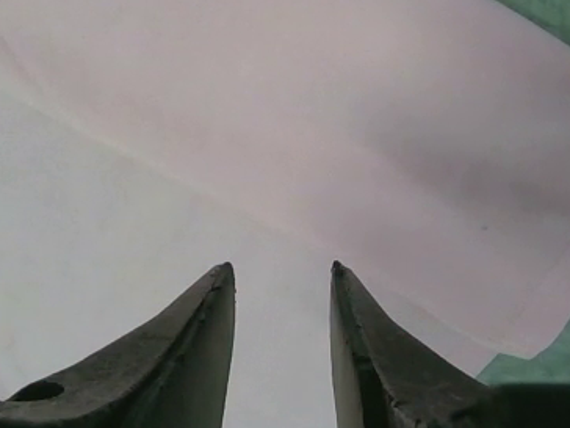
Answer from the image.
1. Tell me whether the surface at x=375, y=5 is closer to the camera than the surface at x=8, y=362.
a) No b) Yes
b
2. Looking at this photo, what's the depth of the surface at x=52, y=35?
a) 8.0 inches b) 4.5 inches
a
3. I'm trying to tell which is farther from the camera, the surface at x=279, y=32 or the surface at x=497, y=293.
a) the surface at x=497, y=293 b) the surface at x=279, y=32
a
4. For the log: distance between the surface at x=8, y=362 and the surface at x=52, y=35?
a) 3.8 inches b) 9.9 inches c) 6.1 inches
c
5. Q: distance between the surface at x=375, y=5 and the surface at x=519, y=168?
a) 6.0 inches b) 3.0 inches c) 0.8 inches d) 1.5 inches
b
